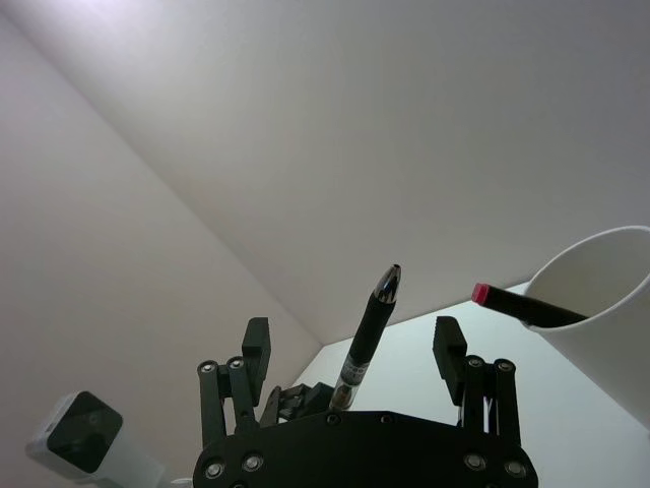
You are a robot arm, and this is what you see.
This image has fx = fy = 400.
Point column 493, row 72 — depth? Answer: 0.394 metres
How far does point column 73, row 25 lie from the point of view of this shot? Answer: 0.805 metres
closer to camera: point column 84, row 214 or point column 301, row 144? Answer: Point column 301, row 144
Quick one: depth of point column 605, row 209? Answer: 0.411 metres
How far would I have to move to get from point column 493, row 72 to point column 84, row 214 in a straight line? Answer: 0.848 metres
So how far away from us is point column 342, row 354 in this picture? Answer: 0.878 metres
Estimate the camera's range to point column 223, row 282. Answer: 0.980 metres
